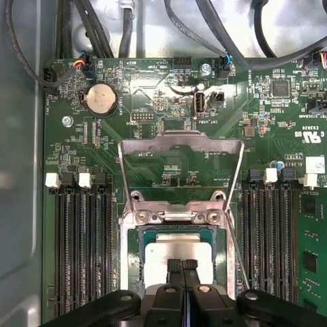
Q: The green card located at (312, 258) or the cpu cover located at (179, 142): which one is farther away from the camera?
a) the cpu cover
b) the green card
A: b
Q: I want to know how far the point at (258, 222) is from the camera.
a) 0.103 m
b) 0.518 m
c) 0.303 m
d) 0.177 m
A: d
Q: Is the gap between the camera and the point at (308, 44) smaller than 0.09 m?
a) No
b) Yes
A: a
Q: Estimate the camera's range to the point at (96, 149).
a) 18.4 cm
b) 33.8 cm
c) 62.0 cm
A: a
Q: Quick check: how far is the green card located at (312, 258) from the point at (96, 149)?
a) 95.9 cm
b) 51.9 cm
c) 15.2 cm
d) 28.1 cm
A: c
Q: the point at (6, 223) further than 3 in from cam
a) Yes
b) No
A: a
